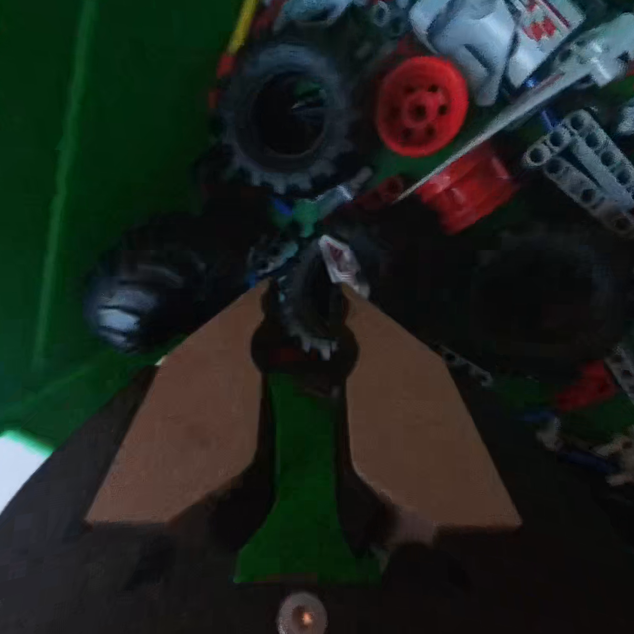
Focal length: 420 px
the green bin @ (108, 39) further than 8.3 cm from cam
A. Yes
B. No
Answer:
A
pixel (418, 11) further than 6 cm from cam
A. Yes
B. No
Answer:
A
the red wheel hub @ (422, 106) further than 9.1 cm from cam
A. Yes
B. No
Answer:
A
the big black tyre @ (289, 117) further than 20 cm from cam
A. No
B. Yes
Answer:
A
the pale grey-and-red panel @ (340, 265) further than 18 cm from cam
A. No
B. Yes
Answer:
A
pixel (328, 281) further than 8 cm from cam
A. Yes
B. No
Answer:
A
